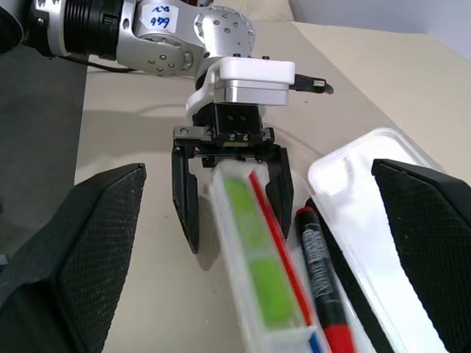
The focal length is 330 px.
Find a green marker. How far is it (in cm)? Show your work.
Position in the image: (273, 289)
Endpoints: (240, 179), (283, 326)
Size in pixels = √((283 - 240)² + (326 - 179)²) = 153 px
Physical size ≈ 10.5 cm
Distance from the camera = focal length · physical size / size in pixels = 330 · 10.5 / 153 = 22.6 cm
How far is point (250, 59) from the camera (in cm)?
19.4
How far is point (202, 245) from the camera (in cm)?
25.7
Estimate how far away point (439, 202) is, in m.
0.07
